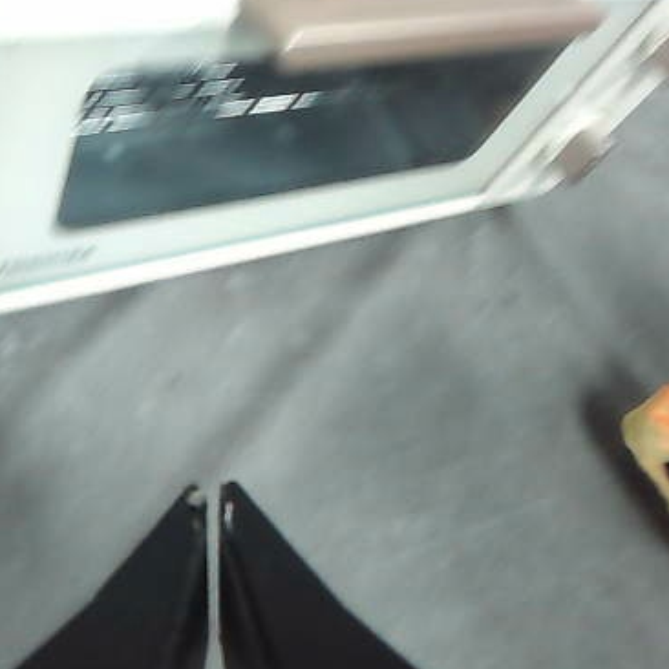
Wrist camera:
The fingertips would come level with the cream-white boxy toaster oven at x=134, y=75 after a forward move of 155 mm.
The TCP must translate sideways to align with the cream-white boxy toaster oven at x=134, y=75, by 25 mm left.
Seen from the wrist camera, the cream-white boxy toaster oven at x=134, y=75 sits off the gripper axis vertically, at 49 mm up.
